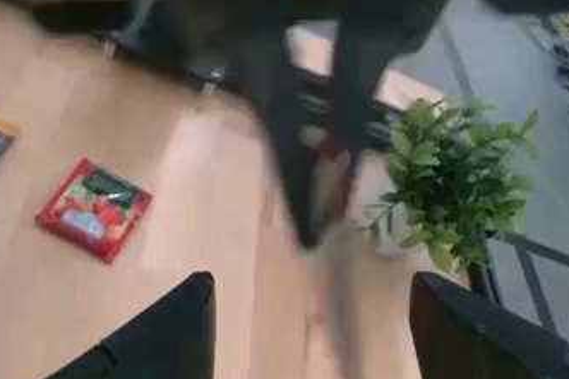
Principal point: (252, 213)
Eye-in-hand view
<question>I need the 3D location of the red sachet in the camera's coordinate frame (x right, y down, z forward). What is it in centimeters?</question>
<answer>[-12.0, -0.2, 43.6]</answer>
